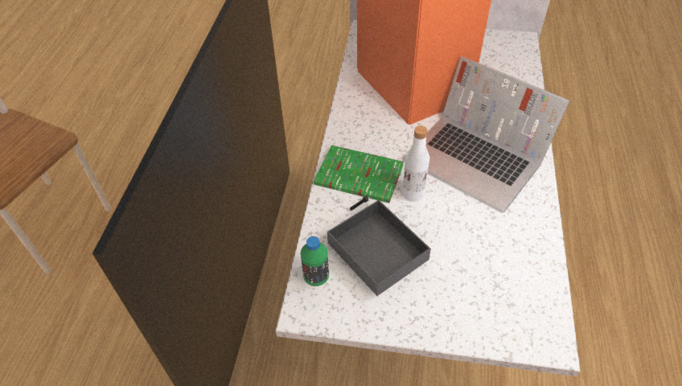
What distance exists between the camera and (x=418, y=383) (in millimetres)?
2075

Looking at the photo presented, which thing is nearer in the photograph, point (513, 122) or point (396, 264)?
point (396, 264)

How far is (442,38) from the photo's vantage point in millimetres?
1501

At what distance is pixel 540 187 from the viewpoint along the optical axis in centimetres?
151.4

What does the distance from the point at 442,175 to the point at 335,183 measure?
29.1 cm

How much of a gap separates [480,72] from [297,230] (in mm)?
1250

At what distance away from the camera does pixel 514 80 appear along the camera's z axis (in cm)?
150.8

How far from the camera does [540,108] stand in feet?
4.902

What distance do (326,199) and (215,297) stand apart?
1.917 ft

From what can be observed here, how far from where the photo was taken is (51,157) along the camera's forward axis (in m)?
2.227

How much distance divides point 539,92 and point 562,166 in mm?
1411

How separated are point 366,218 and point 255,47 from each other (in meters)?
0.862

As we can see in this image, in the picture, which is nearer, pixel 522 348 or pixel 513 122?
pixel 522 348

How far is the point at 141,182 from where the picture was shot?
1.230 m

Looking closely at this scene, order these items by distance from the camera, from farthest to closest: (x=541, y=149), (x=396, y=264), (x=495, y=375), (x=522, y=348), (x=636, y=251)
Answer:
1. (x=636, y=251)
2. (x=495, y=375)
3. (x=541, y=149)
4. (x=396, y=264)
5. (x=522, y=348)

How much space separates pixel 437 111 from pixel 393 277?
62.5cm

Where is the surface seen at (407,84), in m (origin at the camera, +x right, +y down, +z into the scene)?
(0.187, -0.307, 1.593)

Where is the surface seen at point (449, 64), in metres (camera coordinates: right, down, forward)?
(0.307, -0.361, 1.589)

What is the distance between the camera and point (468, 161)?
156.5cm

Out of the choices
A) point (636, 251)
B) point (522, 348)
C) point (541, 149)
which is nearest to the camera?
point (522, 348)

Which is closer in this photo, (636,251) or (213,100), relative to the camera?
(213,100)

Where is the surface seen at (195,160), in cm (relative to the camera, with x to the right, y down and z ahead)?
(-39.5, -8.8, 152.7)

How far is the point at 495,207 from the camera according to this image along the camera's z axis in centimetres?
146.3
